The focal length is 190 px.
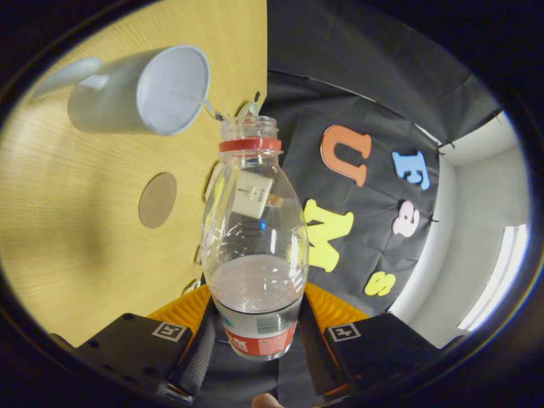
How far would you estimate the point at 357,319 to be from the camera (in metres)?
0.076

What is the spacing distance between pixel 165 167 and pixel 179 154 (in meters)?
0.042

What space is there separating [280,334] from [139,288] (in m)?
0.296

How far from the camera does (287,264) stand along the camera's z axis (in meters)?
0.090

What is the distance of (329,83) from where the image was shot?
802 millimetres

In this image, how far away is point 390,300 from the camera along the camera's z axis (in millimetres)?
1010

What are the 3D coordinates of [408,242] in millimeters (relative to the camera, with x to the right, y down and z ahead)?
(934, 285, 986)

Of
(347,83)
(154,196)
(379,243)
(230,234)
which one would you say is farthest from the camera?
(379,243)

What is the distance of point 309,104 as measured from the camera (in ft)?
2.706

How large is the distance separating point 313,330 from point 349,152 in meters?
0.965

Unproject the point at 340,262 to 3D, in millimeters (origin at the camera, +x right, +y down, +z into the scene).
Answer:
(375, 351, 906)

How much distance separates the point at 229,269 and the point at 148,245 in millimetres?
261

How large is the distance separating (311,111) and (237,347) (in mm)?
1016

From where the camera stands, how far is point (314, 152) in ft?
2.761

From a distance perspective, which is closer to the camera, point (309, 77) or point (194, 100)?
point (194, 100)

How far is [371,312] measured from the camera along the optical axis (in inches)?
38.99

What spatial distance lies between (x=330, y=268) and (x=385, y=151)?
83.7cm

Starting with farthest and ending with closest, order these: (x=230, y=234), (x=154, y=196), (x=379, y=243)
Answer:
(x=379, y=243)
(x=154, y=196)
(x=230, y=234)

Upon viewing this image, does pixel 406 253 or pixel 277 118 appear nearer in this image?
pixel 277 118

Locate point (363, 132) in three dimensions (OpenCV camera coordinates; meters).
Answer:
(0.524, -0.467, 0.889)

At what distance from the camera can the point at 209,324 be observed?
0.082 m

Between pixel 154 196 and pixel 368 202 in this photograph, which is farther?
pixel 368 202

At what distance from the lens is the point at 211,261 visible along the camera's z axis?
9.2 cm
